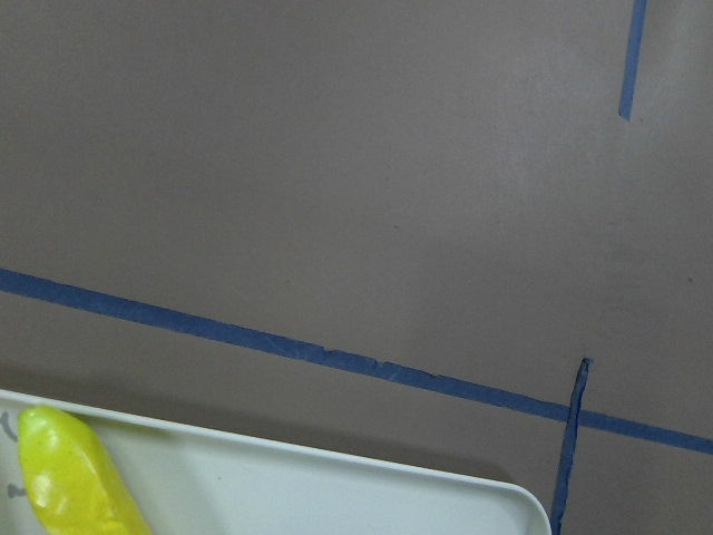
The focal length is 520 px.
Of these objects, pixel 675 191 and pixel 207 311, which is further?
pixel 675 191

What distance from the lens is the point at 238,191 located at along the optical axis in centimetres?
27.4

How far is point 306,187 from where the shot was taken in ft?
0.935

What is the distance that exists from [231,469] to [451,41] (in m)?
0.276

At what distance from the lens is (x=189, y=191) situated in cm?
26.7

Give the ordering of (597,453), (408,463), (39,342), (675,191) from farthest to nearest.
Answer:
(675,191) > (597,453) > (408,463) > (39,342)

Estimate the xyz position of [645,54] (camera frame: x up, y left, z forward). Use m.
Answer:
(0.154, -0.205, 0.366)

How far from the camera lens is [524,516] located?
0.300 m

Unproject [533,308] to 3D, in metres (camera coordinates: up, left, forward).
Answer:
(-0.023, -0.109, 0.321)

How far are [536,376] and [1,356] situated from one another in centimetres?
28.5

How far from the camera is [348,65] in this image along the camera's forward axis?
29.8 centimetres

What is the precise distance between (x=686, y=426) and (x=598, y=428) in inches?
2.91

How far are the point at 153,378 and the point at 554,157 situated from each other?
0.893ft

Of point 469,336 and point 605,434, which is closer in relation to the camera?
point 469,336

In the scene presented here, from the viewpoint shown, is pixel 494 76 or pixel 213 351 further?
pixel 494 76

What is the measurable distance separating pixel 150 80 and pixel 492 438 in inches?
10.75

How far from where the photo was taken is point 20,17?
9.84 inches

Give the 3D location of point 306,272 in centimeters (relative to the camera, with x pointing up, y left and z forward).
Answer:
(-0.1, 2.7, 28.1)

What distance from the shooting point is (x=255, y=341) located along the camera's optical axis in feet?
0.886

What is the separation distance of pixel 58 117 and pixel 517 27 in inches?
10.86

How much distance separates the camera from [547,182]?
0.332 meters

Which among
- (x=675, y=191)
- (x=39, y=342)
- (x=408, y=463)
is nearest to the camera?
(x=39, y=342)

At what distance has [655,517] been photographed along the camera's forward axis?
0.335 meters
